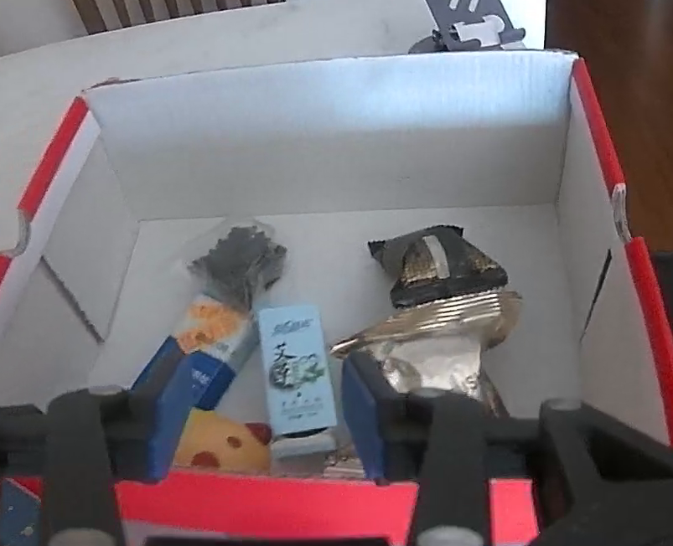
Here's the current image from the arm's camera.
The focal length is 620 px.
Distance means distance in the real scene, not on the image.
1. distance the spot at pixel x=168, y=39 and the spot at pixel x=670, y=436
Looks like 54.3 cm.
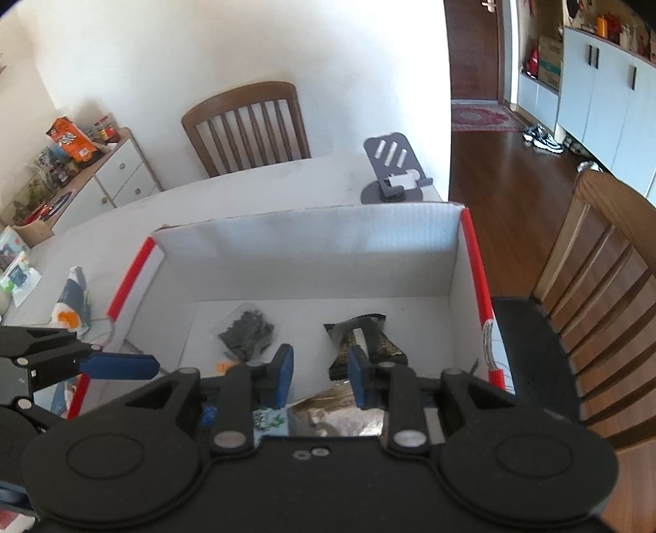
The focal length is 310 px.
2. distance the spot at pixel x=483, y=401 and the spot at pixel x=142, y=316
Looks like 26.7 cm.
